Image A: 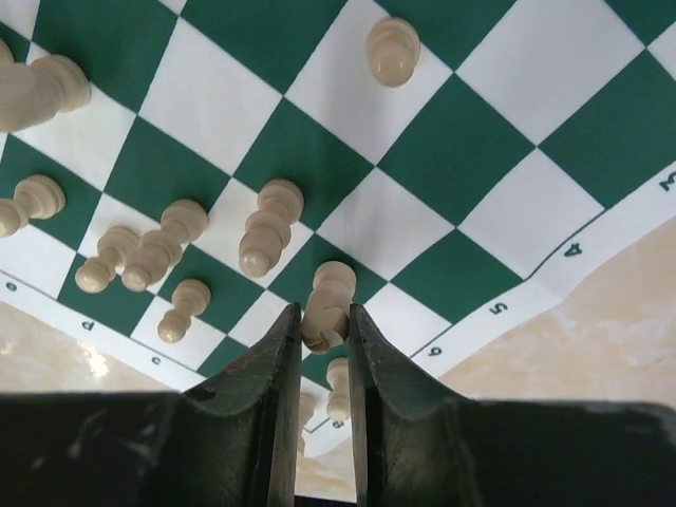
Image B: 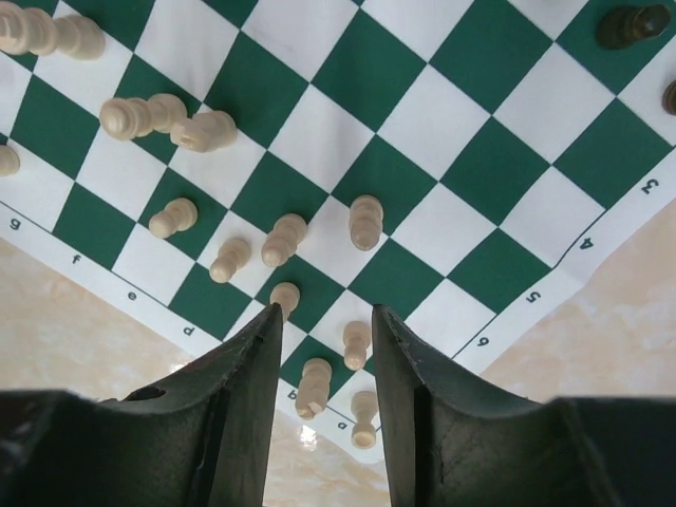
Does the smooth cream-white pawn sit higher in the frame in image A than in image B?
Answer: yes
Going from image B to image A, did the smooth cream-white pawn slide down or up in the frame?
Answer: up
